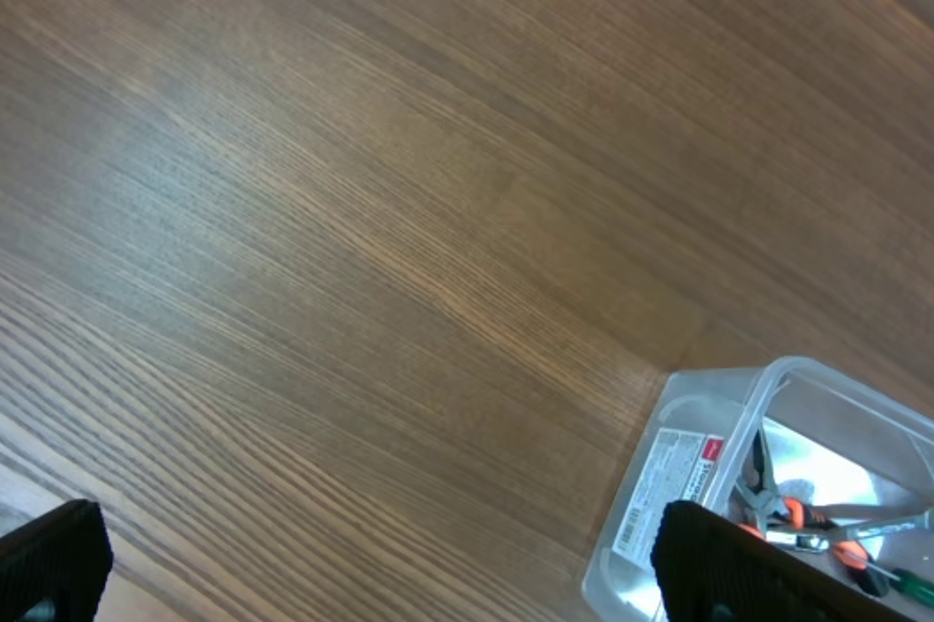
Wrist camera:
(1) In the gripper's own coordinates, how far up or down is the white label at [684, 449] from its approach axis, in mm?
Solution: down 134 mm
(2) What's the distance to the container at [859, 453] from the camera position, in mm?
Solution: 397 mm
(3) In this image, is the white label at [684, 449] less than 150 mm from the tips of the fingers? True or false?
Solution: false
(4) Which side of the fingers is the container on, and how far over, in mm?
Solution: right 327 mm
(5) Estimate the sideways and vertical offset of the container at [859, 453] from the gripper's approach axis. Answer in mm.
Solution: right 327 mm, down 182 mm
